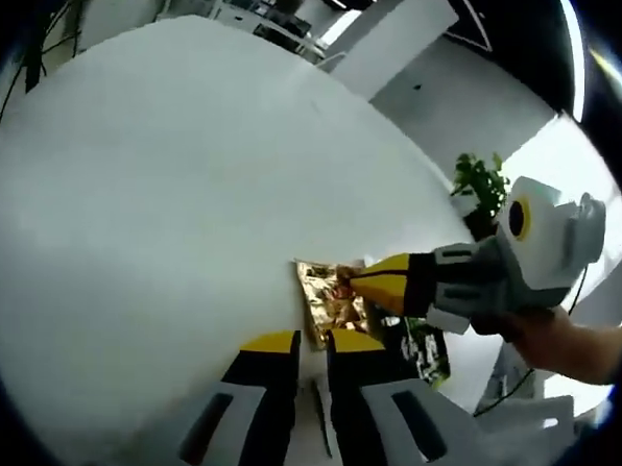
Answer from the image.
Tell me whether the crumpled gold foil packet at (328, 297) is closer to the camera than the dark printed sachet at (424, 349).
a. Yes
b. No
a.
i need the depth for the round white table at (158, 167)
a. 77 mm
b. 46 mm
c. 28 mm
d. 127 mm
d.
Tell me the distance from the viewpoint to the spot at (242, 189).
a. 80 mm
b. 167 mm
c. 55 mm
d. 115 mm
b.
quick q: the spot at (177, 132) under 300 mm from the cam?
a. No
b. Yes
b.
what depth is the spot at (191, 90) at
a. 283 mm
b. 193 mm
b.
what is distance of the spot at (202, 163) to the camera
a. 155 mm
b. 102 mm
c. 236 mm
a.
